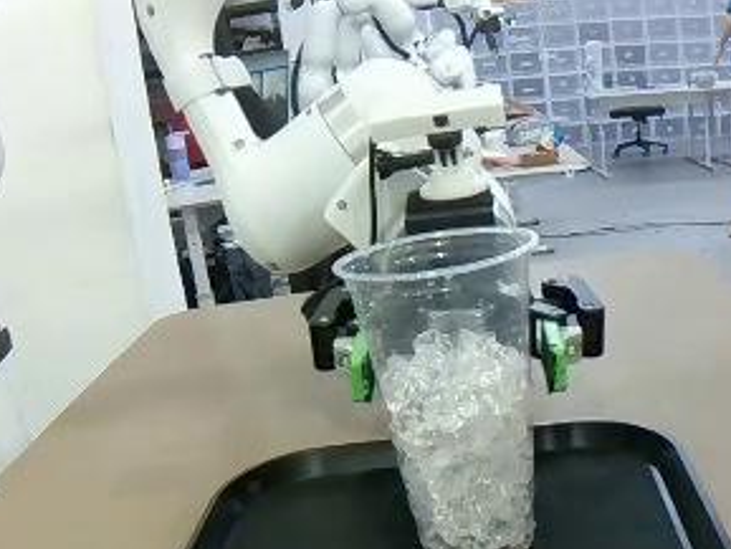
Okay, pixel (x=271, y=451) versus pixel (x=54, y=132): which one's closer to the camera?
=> Of pixel (x=54, y=132) and pixel (x=271, y=451), the one nearer the lens is pixel (x=271, y=451).
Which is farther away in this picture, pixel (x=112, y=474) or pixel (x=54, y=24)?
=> Of pixel (x=112, y=474) and pixel (x=54, y=24), the one with the larger depth is pixel (x=54, y=24).
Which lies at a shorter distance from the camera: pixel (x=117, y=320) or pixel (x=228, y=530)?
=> Weighing pixel (x=117, y=320) against pixel (x=228, y=530) for camera distance, the nearer is pixel (x=228, y=530).
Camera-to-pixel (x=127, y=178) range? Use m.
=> Pixel (x=127, y=178) is at a depth of 1.89 m.
